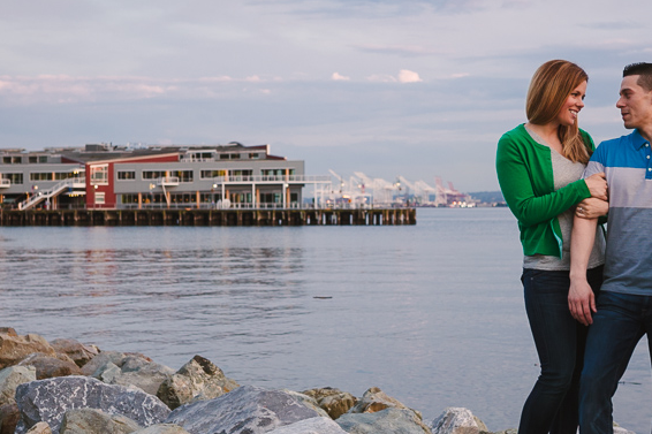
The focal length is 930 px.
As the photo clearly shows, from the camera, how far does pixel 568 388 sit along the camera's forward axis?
13.9 ft

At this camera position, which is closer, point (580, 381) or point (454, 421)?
point (580, 381)

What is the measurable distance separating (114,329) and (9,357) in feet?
28.5

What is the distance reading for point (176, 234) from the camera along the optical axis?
76994mm

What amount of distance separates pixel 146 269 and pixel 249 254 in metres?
11.0

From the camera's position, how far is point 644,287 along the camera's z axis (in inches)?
157

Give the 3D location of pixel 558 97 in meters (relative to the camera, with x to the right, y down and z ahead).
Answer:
(1.02, -0.53, 4.02)

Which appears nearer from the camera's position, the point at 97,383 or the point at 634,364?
the point at 97,383

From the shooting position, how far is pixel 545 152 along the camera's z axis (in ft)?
13.5

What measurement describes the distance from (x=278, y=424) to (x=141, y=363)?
5.94 m

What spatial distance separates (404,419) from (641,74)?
13.4ft

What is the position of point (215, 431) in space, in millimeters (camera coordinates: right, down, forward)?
(-694, 1366, 6022)

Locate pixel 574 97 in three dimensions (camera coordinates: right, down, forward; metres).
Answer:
(1.09, -0.53, 4.02)

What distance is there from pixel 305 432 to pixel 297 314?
17.2 metres

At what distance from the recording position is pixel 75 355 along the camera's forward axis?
45.1ft

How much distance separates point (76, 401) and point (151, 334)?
12098mm

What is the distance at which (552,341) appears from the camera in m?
4.10

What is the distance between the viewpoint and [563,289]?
4092mm

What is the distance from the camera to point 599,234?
420cm

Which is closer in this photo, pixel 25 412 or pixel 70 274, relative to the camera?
pixel 25 412

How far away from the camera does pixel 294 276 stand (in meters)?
34.6

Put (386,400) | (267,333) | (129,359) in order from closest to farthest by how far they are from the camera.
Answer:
(386,400)
(129,359)
(267,333)

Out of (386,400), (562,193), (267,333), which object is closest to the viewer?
(562,193)
